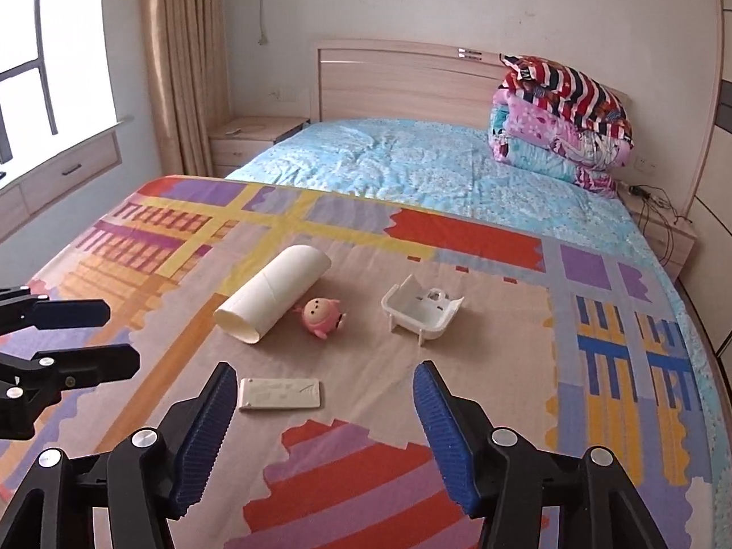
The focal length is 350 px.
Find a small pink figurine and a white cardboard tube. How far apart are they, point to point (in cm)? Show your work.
Small pink figurine: pixel (320, 316), depth ≈ 26.4 cm
White cardboard tube: pixel (254, 308), depth ≈ 25.7 cm
Difference across the image ≈ 5.0 cm
Depth difference = 26.4 − 25.7 = 0.7 cm
Straight-line distance = √(difference across the image² + depth difference²) = √(5.0² + 0.7²) = 5.0 cm
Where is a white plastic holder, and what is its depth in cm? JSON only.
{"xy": [403, 298], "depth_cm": 29.0}
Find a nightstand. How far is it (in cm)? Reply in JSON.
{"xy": [238, 141], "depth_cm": 175.4}
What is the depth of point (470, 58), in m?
1.400
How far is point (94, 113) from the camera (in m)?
1.377
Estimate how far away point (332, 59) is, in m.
1.680
